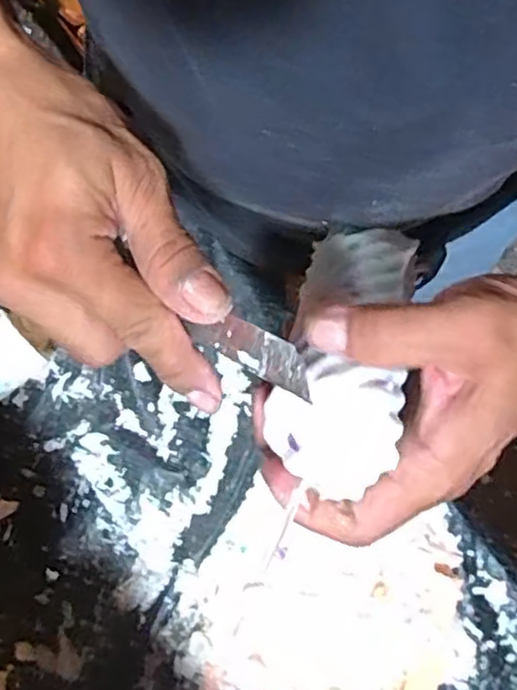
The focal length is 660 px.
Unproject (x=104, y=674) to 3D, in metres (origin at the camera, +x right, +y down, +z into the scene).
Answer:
(-0.114, 0.234, 0.518)

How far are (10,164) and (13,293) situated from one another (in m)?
0.047

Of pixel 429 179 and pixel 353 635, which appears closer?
pixel 429 179

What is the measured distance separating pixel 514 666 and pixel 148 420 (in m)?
0.314

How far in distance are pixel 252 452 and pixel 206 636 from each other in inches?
5.24

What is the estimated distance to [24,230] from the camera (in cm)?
22.0

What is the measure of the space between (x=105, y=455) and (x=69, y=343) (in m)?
0.297

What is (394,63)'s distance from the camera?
0.773 feet

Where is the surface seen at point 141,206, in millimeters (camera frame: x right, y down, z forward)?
(-43, -51, 237)

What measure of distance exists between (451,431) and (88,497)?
0.347 m

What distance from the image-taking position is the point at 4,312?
0.514 metres

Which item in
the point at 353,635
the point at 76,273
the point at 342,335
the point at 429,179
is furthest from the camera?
the point at 353,635

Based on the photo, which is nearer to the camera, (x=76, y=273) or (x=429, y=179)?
(x=76, y=273)

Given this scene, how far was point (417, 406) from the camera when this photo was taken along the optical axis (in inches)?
10.68

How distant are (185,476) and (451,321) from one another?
338mm

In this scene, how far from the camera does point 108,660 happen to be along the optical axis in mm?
519

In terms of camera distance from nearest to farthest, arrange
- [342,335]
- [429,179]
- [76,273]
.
1. [76,273]
2. [342,335]
3. [429,179]

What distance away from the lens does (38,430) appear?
0.535m

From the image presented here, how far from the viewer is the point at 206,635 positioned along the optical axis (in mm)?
526

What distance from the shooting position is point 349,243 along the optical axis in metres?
0.334

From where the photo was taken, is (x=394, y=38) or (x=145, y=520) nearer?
(x=394, y=38)

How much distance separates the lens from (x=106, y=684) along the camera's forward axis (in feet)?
1.698

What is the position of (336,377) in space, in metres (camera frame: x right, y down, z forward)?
(0.029, 0.011, 0.262)
